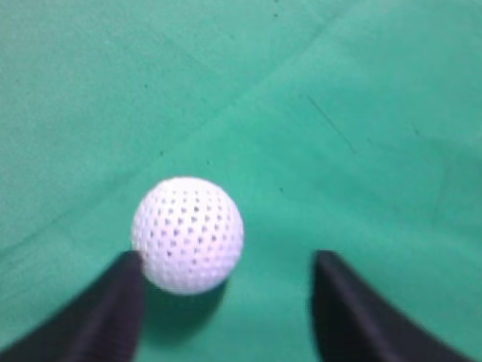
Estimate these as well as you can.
sideways move needed to align with the ball in cm?
left: 1.4 centimeters

From the tips of the fingers, how far forward along the approach axis is the ball?
1: 1.3 centimeters 2: 3.4 centimeters 3: 2.1 centimeters 4: 0.8 centimeters
2

